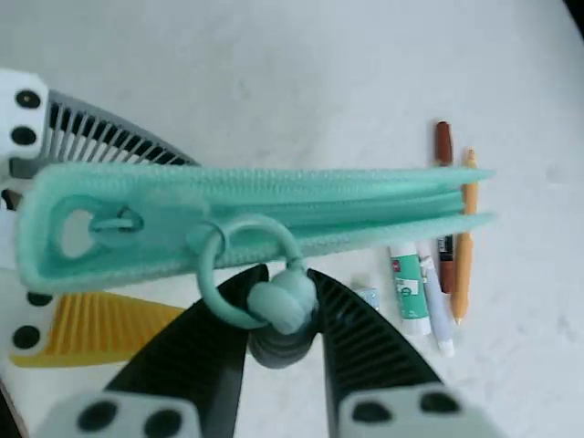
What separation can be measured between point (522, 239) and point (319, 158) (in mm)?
190

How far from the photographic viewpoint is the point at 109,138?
143mm

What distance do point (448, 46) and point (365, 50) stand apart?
0.08 m

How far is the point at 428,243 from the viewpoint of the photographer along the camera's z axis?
1.104ft

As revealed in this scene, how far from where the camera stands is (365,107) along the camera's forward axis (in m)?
0.34

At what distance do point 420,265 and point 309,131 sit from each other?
0.455 feet

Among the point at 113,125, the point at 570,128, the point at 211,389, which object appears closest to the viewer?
the point at 211,389

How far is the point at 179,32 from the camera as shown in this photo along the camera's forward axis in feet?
1.05

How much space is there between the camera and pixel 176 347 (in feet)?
0.31

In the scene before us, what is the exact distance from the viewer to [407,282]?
32.2cm

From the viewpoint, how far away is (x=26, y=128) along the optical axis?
118 mm

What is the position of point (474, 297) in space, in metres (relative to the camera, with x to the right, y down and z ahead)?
(0.143, 0.064, 0.339)

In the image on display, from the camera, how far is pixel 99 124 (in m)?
0.14

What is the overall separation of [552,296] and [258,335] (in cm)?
33.1

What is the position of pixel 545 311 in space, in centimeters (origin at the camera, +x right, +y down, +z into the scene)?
(20.8, 7.8, 35.0)

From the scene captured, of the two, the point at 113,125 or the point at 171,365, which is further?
the point at 113,125

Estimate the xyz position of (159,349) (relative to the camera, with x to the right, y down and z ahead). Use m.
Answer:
(-0.032, 0.030, 0.094)

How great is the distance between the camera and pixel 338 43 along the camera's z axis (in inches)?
13.83

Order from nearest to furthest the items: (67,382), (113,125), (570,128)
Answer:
(113,125) → (67,382) → (570,128)

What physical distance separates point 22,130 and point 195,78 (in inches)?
8.43

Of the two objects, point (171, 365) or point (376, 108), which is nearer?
point (171, 365)

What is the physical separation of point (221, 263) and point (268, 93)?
0.778 ft
